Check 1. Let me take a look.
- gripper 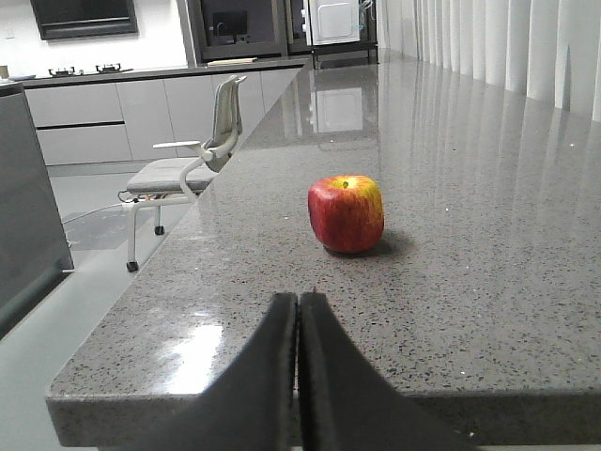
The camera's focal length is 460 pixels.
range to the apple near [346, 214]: 41 cm.
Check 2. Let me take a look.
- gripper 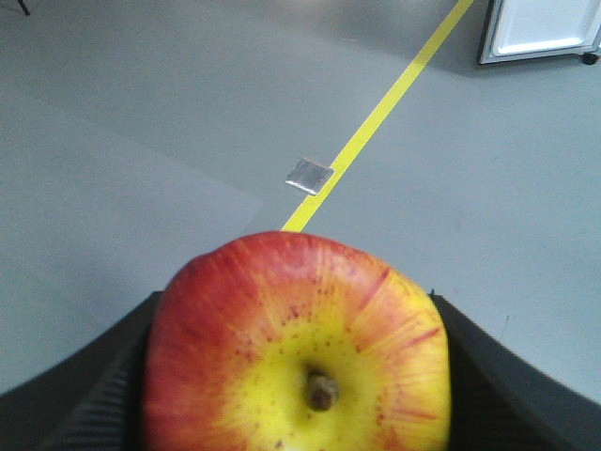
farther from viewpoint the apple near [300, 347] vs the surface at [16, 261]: The surface at [16, 261].
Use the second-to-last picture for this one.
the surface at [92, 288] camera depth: 221 cm.
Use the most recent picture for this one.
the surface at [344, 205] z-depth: 138 cm.
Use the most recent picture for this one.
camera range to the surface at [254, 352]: 9 cm.
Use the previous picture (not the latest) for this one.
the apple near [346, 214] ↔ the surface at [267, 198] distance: 22 cm.
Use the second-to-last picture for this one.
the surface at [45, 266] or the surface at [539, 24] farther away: The surface at [45, 266].
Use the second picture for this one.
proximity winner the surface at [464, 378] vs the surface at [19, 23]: The surface at [464, 378].
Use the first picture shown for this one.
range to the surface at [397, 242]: 45 cm.
